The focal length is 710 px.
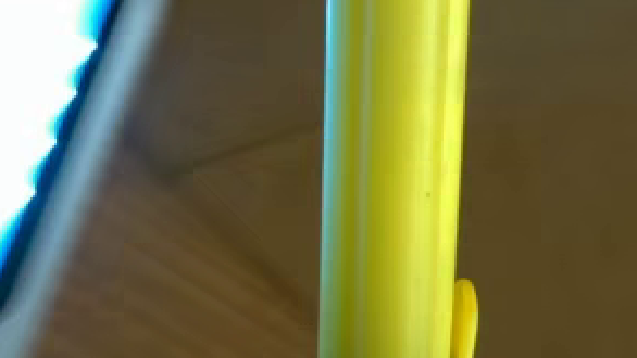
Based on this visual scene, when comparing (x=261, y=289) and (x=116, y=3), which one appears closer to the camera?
(x=116, y=3)

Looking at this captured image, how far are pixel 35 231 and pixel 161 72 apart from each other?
0.112 meters

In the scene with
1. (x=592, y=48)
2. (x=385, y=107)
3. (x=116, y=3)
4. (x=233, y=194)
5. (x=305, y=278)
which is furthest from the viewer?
(x=305, y=278)

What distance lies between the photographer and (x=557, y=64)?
20.0 cm

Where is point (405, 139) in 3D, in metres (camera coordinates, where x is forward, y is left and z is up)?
(0.068, -0.009, 0.004)

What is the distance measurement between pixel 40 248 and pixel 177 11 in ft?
0.342

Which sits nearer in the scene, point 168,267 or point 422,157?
point 422,157

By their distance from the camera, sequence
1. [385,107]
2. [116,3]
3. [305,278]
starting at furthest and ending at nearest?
[305,278] → [116,3] → [385,107]

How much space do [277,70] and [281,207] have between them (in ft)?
0.213

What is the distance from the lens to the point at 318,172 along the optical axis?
250mm

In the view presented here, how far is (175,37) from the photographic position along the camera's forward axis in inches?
8.53

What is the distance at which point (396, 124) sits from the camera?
6.8 cm

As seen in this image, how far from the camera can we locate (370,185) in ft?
0.225

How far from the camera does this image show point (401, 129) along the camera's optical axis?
68 mm

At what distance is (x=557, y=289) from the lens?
0.920 feet

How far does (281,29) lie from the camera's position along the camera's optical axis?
20.8 centimetres

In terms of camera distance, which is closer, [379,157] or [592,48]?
[379,157]

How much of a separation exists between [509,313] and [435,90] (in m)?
0.251

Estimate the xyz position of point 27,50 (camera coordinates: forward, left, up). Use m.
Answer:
(0.125, 0.048, 0.021)

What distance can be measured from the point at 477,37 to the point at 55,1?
0.116m

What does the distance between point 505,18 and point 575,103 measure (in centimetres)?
3.8

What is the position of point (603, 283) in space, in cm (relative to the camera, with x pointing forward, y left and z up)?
(27.3, -11.6, -4.2)

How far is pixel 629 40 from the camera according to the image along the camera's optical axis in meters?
0.190
